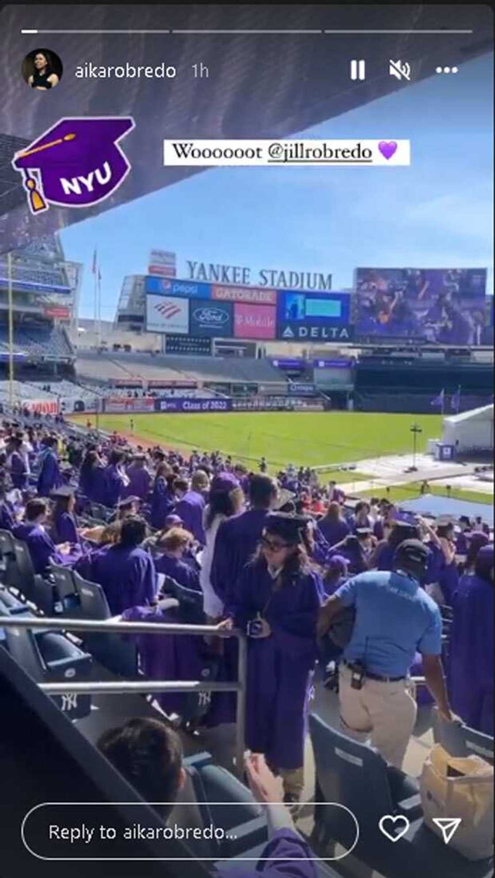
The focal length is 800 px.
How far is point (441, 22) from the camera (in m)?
4.537
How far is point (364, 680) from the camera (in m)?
4.664
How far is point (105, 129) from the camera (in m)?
4.637
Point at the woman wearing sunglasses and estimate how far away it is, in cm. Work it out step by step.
Pixel: (277, 644)
Edge pixels: (277, 513), (288, 803)
Span in the image = √((288 − 277)² + (803 − 513)²) = 290 px
Actual span ≈ 170.6 cm
Depth = focal length × actual span ÷ span in the image = 800 × 170.6 ÷ 290 = 470.6 cm
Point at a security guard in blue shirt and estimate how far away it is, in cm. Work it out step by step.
Pixel: (388, 651)
Edge pixels: (382, 755), (404, 541)
Span in the image = √((404 − 382)² + (755 − 541)²) = 215 px
Actual span ≈ 124.2 cm
Depth = focal length × actual span ÷ span in the image = 800 × 124.2 ÷ 215 = 462.1 cm
